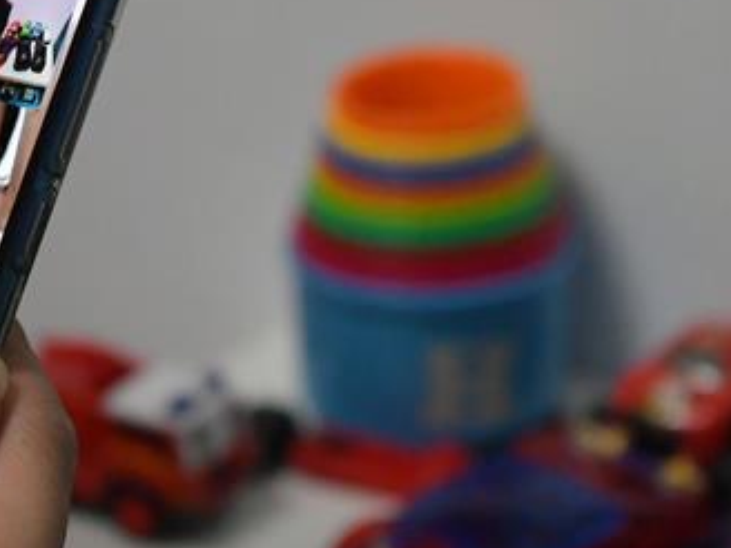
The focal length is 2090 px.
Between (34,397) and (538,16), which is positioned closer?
(34,397)

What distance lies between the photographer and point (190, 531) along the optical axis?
0.74 meters

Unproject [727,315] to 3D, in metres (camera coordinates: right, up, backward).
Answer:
(0.13, -0.02, -0.78)

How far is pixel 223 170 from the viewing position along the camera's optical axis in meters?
0.79

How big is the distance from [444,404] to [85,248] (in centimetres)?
15

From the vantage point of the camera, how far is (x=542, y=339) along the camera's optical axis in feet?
2.49

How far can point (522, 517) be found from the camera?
70 centimetres

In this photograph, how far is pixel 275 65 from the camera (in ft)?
2.55

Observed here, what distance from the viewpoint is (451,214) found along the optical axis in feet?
2.40

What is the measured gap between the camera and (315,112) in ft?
2.61

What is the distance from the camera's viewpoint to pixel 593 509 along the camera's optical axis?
704 mm

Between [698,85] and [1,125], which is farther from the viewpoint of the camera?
[698,85]

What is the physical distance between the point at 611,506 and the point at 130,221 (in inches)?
7.5

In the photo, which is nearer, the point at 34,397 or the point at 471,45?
the point at 34,397

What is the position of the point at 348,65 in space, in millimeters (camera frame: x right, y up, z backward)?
(-7, 77, -786)

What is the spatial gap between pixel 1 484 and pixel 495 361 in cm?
40

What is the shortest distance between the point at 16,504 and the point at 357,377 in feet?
1.32

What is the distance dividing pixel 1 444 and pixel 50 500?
0.01 m

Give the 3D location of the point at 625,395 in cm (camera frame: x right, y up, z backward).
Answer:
(9, -4, -74)

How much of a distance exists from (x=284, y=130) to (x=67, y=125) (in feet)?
1.36

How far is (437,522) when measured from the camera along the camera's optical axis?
0.70 m
